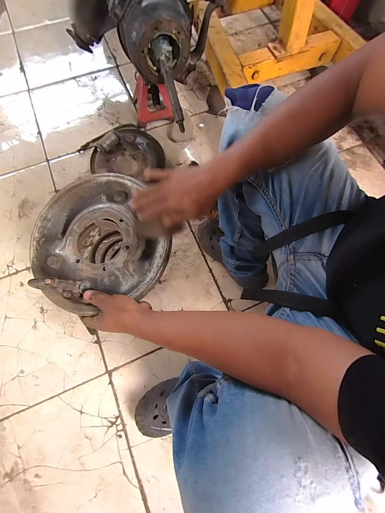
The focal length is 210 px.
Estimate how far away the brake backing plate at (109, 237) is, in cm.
39.0
